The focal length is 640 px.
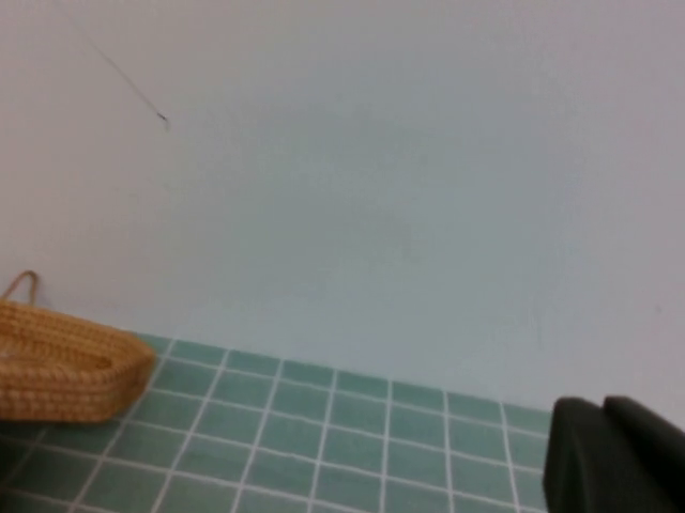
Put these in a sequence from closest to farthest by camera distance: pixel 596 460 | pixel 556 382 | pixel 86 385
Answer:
pixel 596 460 < pixel 86 385 < pixel 556 382

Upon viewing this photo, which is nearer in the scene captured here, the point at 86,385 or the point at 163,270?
the point at 86,385

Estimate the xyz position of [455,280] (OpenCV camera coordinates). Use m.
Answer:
(0.083, 0.012, 0.440)

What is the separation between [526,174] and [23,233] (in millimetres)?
366

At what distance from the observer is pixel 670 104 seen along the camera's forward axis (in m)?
0.362

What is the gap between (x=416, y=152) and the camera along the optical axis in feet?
1.323

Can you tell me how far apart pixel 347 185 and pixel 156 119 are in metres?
0.135

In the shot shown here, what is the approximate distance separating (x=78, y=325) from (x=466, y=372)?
284mm

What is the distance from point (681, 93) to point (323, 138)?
0.206m

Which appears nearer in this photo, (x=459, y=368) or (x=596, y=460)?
(x=596, y=460)

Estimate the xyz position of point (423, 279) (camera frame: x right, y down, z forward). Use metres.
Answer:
(0.062, 0.011, 0.444)

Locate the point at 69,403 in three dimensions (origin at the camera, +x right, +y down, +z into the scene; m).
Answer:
(-0.151, 0.080, 0.370)

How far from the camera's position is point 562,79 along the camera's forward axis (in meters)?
0.368

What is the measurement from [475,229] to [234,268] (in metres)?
0.175

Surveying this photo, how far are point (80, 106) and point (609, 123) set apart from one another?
336 millimetres

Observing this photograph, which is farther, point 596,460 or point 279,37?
point 279,37

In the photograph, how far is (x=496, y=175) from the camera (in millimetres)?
401

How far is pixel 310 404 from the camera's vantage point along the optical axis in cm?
46.0

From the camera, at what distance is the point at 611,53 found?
357mm

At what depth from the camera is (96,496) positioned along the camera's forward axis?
0.368 metres

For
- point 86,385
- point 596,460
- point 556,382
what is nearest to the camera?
point 596,460

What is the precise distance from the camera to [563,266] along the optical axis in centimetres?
42.2

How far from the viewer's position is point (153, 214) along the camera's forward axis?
465mm
